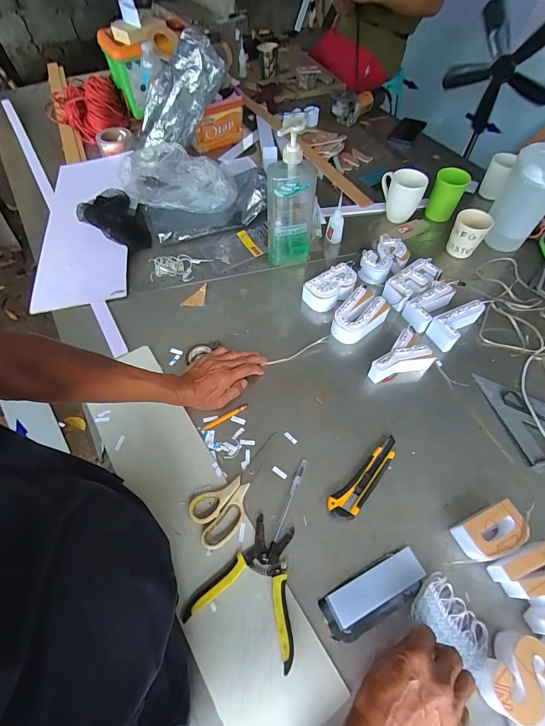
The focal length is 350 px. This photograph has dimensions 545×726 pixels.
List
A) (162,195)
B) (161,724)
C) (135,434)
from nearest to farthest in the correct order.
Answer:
(161,724) → (135,434) → (162,195)

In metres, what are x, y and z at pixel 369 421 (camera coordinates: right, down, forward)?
(0.165, 0.100, 0.590)

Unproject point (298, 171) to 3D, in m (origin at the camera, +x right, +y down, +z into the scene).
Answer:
(0.046, -0.346, 0.626)

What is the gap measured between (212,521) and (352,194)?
880 mm

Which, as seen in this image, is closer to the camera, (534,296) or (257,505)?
(257,505)

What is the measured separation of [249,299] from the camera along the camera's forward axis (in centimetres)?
74.1

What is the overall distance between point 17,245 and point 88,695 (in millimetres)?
2191

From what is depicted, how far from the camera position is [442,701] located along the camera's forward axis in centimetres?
30.8

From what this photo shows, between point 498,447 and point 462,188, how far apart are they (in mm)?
634

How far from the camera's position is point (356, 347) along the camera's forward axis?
690mm

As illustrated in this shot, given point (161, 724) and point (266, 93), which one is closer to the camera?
point (161, 724)

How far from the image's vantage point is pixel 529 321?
70.8cm

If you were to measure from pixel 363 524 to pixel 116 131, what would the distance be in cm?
119.4

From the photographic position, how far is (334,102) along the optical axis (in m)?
1.08

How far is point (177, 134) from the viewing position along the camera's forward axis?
913 mm

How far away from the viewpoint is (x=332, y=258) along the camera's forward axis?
80.8cm

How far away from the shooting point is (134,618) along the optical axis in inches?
11.92

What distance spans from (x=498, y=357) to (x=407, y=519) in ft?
1.21

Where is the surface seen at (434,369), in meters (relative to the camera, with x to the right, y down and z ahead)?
(0.306, 0.013, 0.653)

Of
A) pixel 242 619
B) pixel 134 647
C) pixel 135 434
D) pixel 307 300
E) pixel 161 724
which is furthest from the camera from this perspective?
pixel 307 300

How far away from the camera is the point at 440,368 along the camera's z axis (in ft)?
2.14

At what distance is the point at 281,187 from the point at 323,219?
0.813ft

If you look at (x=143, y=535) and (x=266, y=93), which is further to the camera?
(x=266, y=93)
